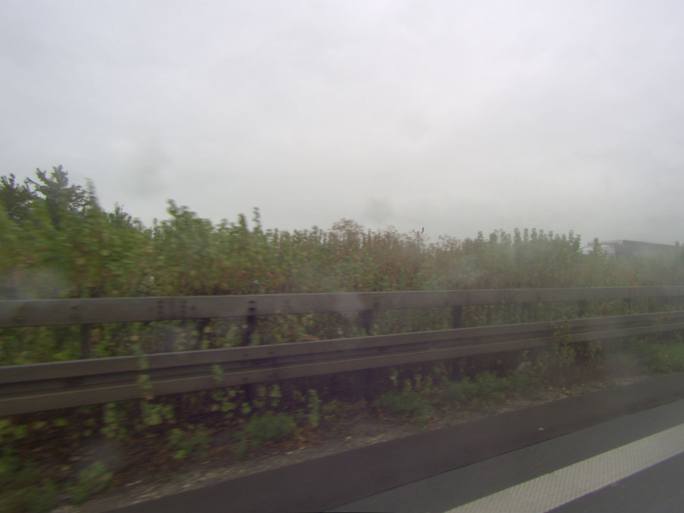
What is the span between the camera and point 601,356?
614 cm

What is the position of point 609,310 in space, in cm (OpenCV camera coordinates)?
(411, 80, 641)

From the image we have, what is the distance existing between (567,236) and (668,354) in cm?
249

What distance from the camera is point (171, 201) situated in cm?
360

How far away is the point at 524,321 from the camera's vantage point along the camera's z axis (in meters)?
5.49

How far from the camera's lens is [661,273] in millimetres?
7918

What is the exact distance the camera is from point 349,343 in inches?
162

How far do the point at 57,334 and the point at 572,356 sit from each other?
5611mm

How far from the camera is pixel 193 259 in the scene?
147 inches

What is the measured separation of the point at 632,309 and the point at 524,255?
2.56 m

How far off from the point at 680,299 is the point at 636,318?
2242 millimetres

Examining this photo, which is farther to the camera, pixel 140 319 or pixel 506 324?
pixel 506 324

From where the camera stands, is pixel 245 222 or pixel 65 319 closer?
pixel 65 319

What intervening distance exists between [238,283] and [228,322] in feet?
1.17

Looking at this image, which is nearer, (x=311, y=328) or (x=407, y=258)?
(x=311, y=328)

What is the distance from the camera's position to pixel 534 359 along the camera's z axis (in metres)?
5.38

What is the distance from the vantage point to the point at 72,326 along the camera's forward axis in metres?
3.19

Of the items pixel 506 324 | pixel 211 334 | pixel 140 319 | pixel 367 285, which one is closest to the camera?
pixel 140 319

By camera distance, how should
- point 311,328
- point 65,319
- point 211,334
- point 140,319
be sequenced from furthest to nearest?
1. point 311,328
2. point 211,334
3. point 140,319
4. point 65,319

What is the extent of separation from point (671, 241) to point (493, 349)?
5.33 m

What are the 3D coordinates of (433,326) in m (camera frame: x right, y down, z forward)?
(1.11, 0.82, 5.10)

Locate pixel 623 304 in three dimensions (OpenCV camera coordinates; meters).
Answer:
(4.45, 0.73, 6.59)

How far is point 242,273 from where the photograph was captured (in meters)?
3.96
